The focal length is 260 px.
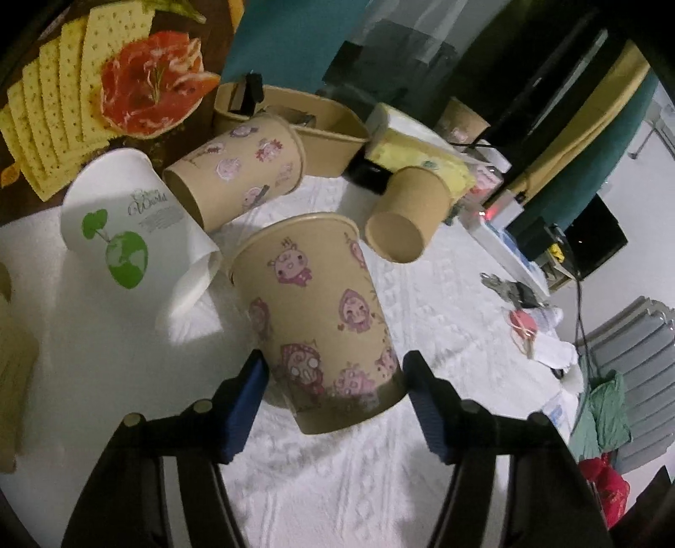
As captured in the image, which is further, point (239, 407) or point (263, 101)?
point (263, 101)

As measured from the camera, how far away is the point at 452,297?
9.53 inches

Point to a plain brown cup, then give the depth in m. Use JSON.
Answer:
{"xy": [405, 219], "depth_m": 0.191}

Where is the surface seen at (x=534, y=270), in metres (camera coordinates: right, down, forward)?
(0.337, -0.029, 0.339)

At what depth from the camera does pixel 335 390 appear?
90 mm

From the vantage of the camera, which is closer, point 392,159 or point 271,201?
point 271,201

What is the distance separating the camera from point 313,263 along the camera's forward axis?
0.099 meters

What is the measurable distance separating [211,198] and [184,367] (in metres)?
0.096

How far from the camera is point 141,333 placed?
115mm

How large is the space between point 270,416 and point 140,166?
0.151 m

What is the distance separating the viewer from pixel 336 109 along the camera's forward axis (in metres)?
0.270

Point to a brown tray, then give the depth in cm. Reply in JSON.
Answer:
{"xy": [329, 139], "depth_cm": 21.3}

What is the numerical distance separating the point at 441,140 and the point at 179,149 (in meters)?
0.260

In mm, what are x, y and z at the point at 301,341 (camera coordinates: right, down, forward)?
(-12, 20, 94)

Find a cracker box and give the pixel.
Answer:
[85, 84]

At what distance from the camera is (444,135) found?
316 millimetres

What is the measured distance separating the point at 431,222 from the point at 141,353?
229 millimetres

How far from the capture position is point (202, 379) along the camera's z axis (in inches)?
4.71

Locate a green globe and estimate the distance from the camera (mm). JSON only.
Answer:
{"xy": [127, 236], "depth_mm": 84}

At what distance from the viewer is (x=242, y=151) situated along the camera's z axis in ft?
0.456

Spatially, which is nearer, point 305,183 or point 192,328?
point 192,328
